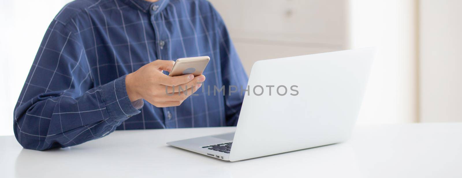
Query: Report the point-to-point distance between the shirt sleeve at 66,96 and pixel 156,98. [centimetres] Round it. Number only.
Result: 30
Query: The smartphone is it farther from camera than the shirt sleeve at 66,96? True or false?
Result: False
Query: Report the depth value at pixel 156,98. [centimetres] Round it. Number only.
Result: 133
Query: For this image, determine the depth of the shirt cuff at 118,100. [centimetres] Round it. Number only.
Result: 139
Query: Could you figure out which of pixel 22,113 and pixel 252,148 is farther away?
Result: pixel 22,113
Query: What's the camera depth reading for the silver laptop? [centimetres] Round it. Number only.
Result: 125
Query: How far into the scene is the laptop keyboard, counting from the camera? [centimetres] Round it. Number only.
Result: 133
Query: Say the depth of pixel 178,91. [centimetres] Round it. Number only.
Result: 132
